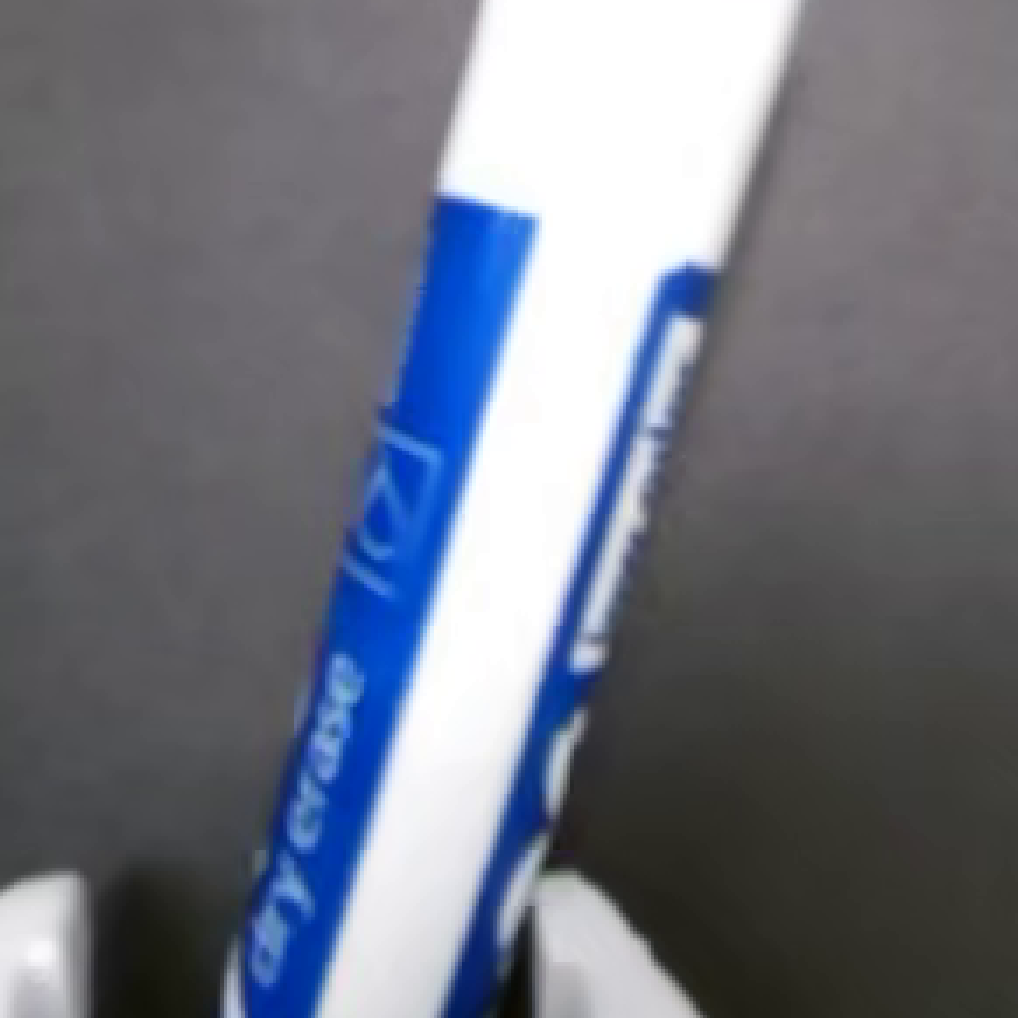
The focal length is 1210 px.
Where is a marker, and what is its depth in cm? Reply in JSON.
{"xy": [627, 57], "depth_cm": 6.4}
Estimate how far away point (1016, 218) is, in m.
0.075
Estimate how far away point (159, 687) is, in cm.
8.7
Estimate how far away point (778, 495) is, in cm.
7.8
